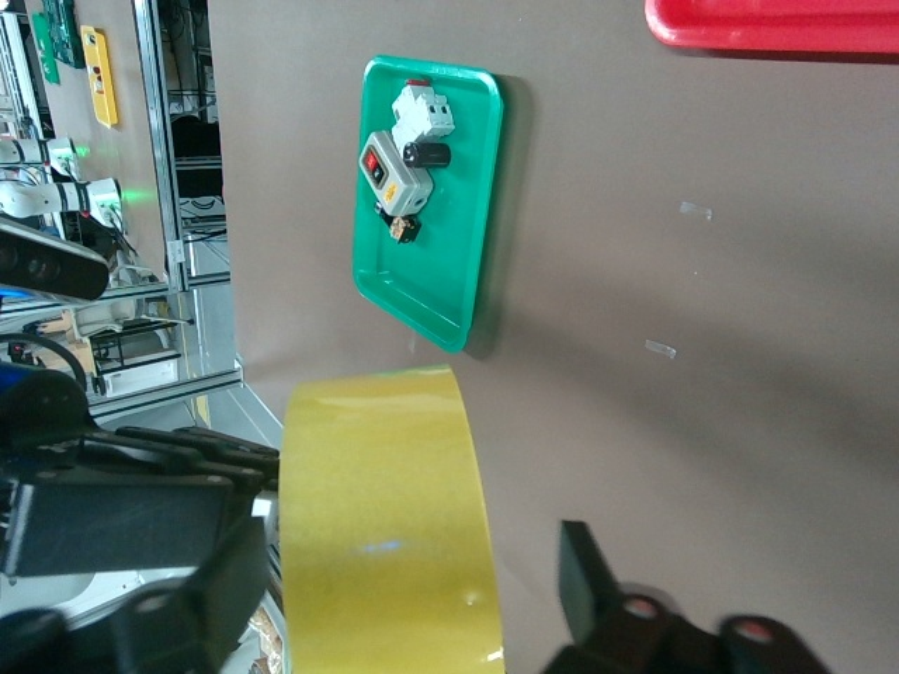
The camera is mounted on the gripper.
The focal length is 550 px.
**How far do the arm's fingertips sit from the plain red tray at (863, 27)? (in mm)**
406 millimeters

